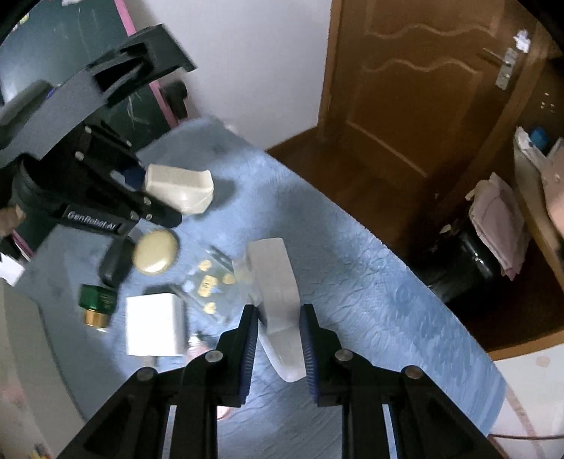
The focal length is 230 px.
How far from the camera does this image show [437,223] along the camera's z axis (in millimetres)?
970

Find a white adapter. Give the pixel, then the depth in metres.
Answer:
(156, 324), 0.161 metres

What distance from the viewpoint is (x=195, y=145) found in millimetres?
317

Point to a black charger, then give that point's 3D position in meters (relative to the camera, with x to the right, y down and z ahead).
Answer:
(114, 262), at (-0.171, 0.030, 0.190)

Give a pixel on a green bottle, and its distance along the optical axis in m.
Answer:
(98,302), 0.165 m

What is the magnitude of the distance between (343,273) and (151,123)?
0.495 meters

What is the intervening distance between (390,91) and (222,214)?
1.007 m

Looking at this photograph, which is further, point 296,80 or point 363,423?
point 296,80

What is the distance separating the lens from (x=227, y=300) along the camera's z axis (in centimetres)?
17.6

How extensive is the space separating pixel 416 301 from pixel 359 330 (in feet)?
0.233

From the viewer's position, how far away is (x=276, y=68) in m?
0.825

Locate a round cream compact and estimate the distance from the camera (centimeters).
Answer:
(156, 251), 21.1 centimeters

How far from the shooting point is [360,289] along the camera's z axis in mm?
206

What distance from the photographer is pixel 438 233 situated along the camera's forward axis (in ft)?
2.748

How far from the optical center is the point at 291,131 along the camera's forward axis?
47.18 inches

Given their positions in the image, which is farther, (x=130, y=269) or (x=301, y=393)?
(x=130, y=269)

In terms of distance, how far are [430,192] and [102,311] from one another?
4.117 ft

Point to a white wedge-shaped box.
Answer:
(276, 283)

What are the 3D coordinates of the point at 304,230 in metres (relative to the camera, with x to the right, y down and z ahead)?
(0.024, 0.001, 0.240)

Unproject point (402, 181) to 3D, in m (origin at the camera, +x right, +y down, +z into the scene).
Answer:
(0.635, -0.263, 1.091)

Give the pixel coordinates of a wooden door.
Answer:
[407,80]

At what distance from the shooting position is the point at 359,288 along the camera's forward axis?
206 mm

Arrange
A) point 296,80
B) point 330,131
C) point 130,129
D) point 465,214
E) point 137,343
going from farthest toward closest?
point 330,131 > point 296,80 > point 465,214 > point 130,129 > point 137,343
